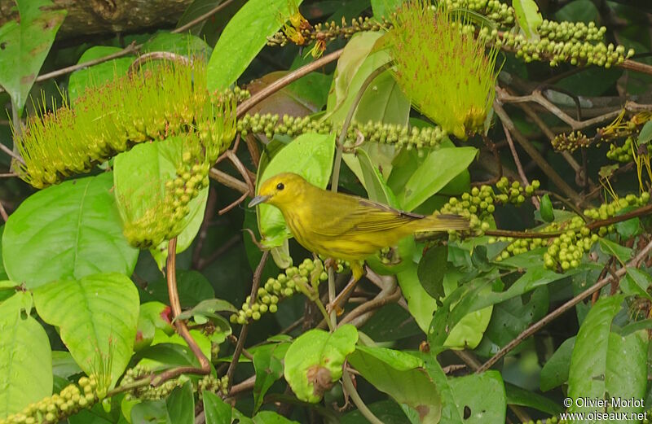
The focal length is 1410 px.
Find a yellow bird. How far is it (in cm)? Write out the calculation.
Position in the image: (345, 220)
Edges: (250, 202), (467, 228)
Span in the image = sqrt((467 - 250)**2 + (228 - 202)**2) = 219 px
Physical span ~ 11.8 cm
Depth = focal length * physical span / span in the image = 1410 * 11.8 / 219 = 76.0 cm
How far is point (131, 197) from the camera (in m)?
0.73
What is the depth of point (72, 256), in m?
0.73
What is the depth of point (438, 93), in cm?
71.8
